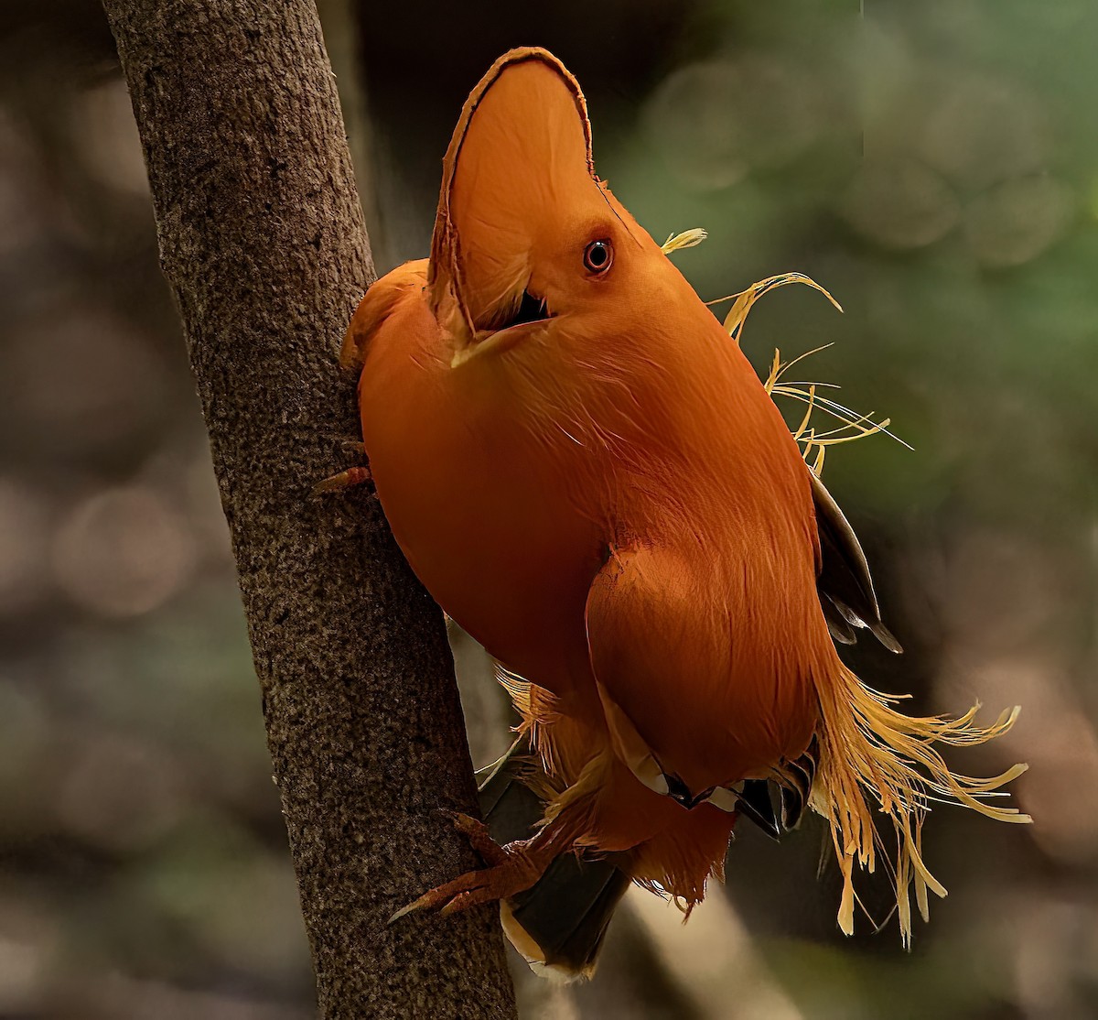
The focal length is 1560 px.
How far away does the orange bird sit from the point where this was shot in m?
0.439 m
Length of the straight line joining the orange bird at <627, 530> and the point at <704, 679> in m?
0.048 m
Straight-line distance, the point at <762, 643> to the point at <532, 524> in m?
0.077 m
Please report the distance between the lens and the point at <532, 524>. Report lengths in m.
0.437 m
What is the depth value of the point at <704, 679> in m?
0.440 m
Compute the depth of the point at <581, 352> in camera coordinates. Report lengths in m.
0.432 m
